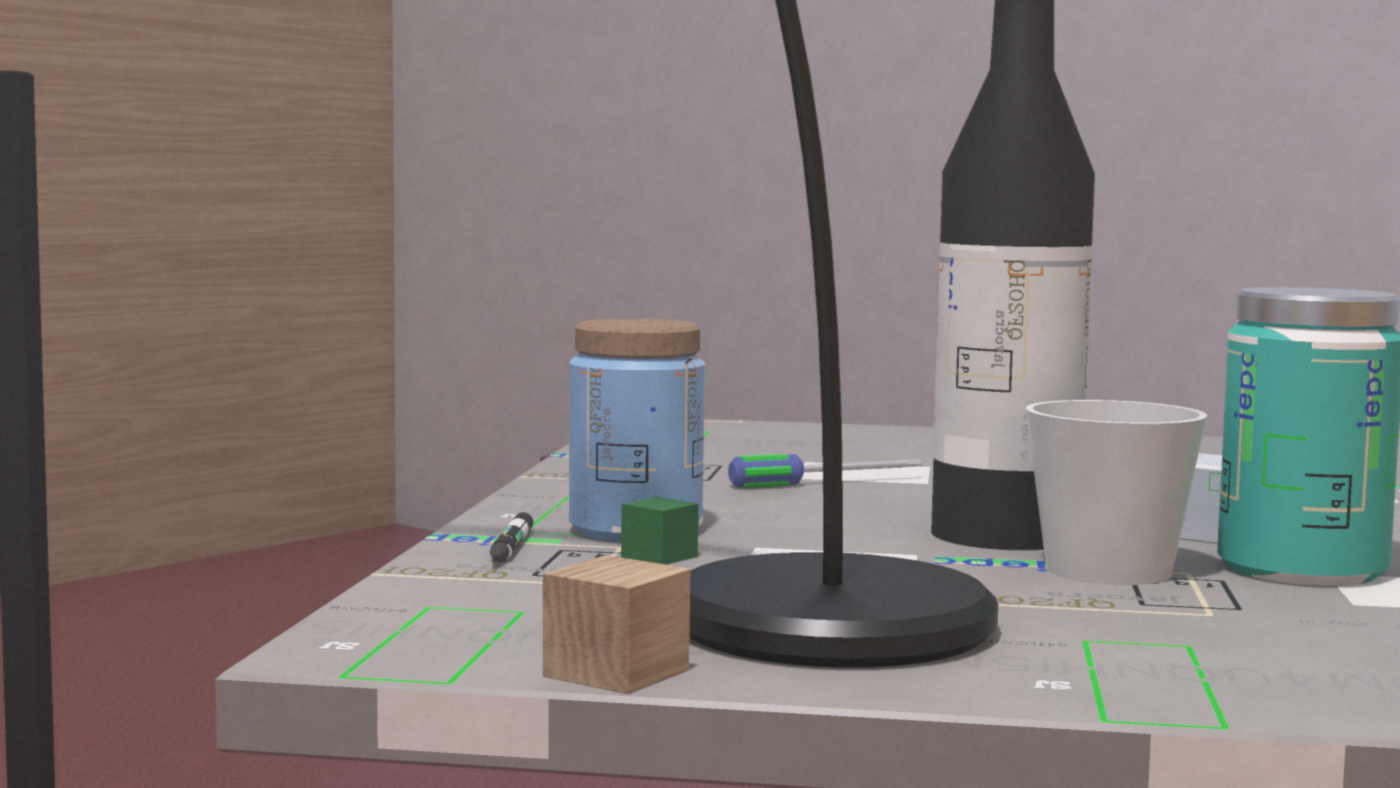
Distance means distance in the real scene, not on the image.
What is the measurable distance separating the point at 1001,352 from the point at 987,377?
14 mm

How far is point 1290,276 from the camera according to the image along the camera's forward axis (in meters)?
3.062

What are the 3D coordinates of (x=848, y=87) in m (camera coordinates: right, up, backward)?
(0.297, 0.612, -3.610)

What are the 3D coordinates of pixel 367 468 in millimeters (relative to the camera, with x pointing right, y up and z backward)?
(-834, -187, -4534)

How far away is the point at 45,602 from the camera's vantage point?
7.371 ft

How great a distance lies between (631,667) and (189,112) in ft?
12.007

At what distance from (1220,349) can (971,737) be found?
2.669 m

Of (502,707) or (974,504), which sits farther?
(974,504)

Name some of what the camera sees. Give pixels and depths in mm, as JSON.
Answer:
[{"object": "block", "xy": [616, 623], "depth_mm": 640}]

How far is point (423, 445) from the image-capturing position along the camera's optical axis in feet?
14.855

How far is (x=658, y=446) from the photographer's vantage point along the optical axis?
2.924 feet

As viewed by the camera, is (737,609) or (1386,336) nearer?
(737,609)

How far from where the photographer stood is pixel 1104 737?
612 millimetres

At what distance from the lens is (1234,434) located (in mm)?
843

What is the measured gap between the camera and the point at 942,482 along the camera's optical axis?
916mm

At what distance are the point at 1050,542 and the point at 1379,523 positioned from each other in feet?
0.487

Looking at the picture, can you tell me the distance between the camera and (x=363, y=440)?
4516mm
